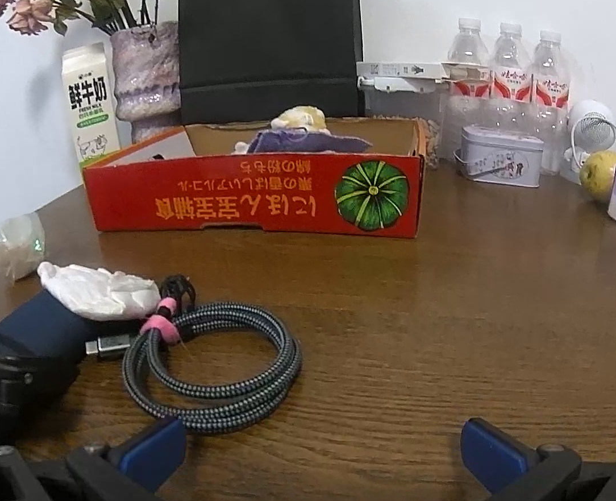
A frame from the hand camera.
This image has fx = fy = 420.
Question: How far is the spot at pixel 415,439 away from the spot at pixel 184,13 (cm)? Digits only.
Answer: 59.4

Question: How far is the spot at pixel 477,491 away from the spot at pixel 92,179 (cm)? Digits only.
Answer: 40.6

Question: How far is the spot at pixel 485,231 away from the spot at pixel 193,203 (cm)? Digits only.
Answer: 26.0

